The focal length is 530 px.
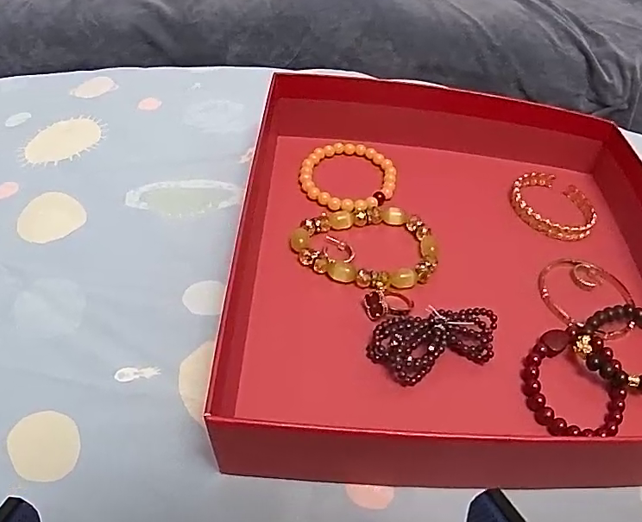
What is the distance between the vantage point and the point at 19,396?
20.6 cm

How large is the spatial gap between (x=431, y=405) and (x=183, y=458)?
0.107m

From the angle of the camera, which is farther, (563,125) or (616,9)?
(616,9)

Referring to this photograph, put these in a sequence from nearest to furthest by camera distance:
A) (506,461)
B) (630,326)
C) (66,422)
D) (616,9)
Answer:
(506,461) → (66,422) → (630,326) → (616,9)

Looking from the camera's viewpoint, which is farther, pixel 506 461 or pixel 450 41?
pixel 450 41

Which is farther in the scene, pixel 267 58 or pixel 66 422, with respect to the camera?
pixel 267 58

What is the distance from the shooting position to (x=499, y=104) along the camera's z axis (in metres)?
0.329

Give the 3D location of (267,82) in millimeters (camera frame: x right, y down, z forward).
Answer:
(-40, -148, 419)

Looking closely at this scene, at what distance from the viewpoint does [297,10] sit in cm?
76.8

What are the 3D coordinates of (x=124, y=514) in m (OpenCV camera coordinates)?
(-0.074, 0.096, 0.175)

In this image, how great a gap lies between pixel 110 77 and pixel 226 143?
0.541 feet

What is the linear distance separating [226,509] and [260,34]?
0.748m

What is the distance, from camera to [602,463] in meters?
0.173

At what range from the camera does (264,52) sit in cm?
78.9

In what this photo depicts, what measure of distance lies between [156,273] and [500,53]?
0.722 metres

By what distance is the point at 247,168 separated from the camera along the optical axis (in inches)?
13.01

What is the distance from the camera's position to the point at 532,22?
0.772 m

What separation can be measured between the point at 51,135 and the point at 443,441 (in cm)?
35.0

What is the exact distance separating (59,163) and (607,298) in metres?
0.359

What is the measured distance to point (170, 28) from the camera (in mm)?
773

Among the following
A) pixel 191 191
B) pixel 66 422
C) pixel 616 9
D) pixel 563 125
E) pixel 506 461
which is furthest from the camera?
pixel 616 9

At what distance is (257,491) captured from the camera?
18.8 cm

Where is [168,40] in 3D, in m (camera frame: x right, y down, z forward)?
(-0.231, -0.363, 0.780)
